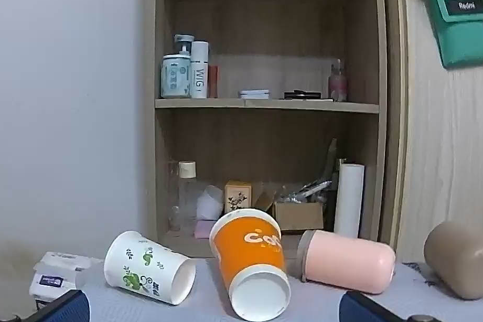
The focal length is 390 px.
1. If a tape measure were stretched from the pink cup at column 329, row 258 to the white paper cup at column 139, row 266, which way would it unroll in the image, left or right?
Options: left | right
left
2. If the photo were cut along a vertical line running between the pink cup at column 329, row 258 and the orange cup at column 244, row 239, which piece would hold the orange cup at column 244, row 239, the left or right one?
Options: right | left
left
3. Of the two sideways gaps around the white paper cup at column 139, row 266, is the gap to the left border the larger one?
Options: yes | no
no
